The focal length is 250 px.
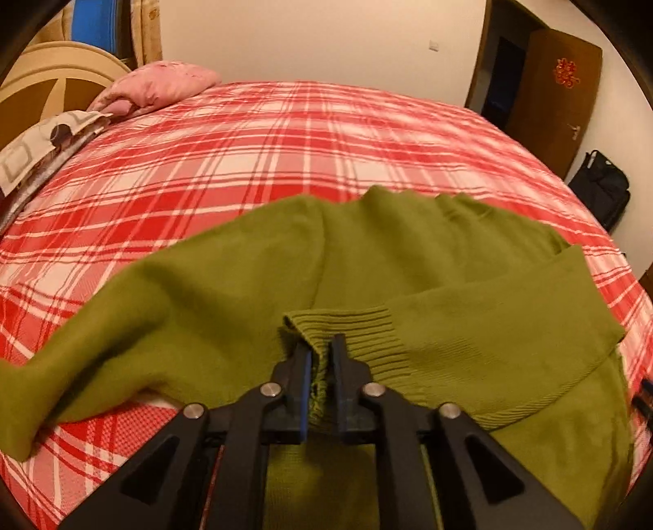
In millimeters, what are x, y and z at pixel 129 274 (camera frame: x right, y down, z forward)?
(-116, -2, 121)

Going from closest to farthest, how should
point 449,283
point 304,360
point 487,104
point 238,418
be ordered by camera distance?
point 238,418
point 304,360
point 449,283
point 487,104

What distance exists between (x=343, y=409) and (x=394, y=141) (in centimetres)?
41.9

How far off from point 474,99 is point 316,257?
414.3 centimetres

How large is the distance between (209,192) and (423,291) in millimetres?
212

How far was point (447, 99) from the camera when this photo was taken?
1.519m

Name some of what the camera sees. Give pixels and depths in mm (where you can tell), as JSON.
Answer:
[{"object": "pink pillow", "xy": [159, 86]}, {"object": "green sweater", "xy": [253, 277], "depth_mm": 145}, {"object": "black bag", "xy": [600, 188]}, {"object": "red plaid bedspread", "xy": [245, 155], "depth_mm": 272}]

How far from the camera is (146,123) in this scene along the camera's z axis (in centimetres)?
41.7

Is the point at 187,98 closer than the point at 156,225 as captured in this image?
No

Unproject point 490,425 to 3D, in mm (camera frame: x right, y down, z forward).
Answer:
(97, 84, 98)

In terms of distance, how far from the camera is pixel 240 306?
12.8 cm

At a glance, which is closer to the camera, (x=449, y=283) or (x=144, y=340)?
(x=144, y=340)

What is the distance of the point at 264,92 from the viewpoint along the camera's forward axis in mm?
598

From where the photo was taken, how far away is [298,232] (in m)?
0.180

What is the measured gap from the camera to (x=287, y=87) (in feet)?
2.276

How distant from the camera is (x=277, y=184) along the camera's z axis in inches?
9.30

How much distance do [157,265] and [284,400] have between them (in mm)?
112

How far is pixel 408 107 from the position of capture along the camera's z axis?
24.75 inches
